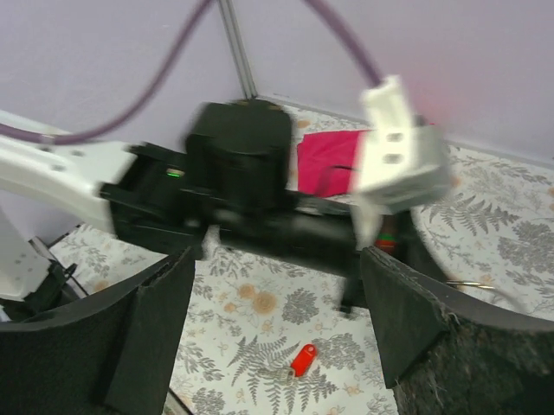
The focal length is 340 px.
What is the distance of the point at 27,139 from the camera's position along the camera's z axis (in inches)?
10.01

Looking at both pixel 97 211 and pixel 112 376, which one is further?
pixel 97 211

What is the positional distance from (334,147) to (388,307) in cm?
68.9

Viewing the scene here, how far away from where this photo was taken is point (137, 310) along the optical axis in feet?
0.294

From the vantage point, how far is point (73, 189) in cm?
24.8

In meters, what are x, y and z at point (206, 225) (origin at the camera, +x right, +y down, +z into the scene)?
(-0.056, 0.011, 0.259)

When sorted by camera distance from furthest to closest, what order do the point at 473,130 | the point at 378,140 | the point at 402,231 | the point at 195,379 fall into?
the point at 473,130
the point at 195,379
the point at 402,231
the point at 378,140

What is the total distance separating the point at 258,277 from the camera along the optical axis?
0.590 meters

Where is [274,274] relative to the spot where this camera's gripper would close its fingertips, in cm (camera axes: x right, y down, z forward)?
(-0.8, 9.0, 43.7)

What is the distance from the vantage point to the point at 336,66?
0.839 meters

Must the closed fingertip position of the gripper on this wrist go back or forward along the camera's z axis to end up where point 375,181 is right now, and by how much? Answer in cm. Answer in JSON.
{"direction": "forward", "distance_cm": 3.1}

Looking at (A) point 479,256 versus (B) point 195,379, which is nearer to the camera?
(B) point 195,379

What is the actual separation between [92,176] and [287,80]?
833mm

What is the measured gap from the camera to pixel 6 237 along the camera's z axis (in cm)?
41.4

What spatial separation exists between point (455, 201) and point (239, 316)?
1.440ft

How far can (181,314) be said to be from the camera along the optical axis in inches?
5.10

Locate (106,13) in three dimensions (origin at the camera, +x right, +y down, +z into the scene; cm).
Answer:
(-37.8, -43.3, 73.1)

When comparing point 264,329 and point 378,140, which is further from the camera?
point 264,329

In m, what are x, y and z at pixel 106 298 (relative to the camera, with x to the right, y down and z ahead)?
(-0.045, 0.023, 0.088)

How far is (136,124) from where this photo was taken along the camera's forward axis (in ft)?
2.863

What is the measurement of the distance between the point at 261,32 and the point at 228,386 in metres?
0.865

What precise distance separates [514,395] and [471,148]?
77.3cm

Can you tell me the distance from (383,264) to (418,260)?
147 millimetres

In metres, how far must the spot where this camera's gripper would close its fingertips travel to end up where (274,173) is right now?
0.070

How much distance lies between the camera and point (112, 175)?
25.4 cm

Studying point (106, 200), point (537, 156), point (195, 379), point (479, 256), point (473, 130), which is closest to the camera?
point (106, 200)

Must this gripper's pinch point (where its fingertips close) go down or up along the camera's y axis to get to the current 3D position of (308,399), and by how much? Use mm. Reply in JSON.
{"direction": "down", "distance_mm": 227}
